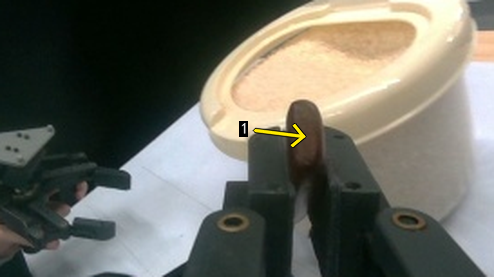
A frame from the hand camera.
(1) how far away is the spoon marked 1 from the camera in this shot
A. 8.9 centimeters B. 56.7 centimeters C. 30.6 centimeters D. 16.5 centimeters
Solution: A.
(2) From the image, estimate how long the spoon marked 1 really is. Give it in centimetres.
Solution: 1.9 centimeters
